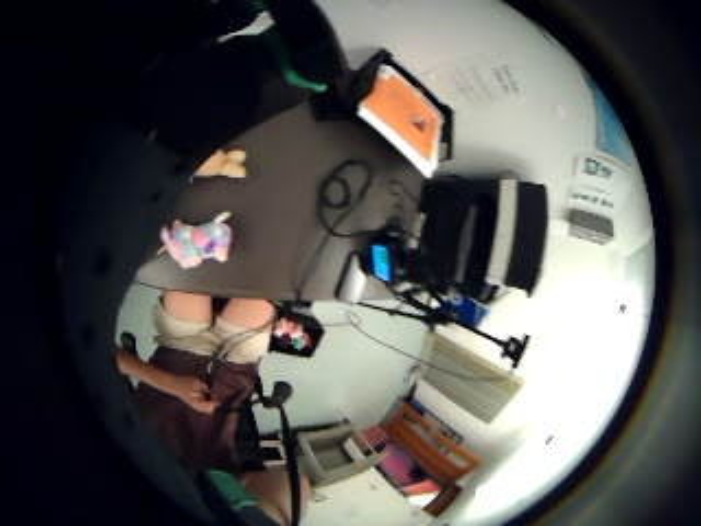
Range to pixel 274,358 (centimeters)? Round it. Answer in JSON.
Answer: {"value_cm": 111}
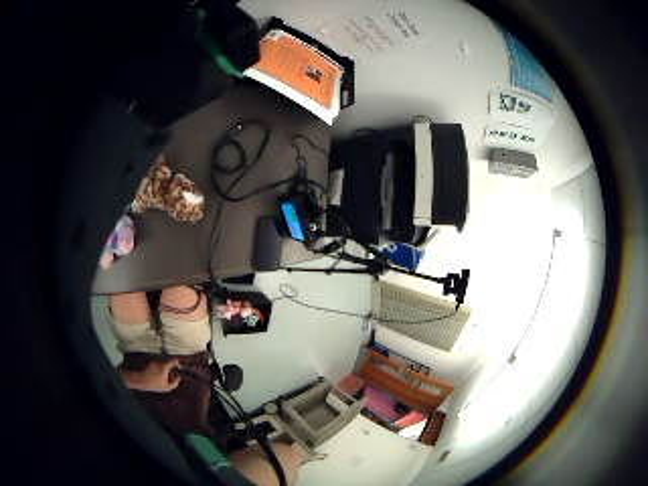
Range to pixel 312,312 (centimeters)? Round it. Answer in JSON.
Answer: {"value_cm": 152}
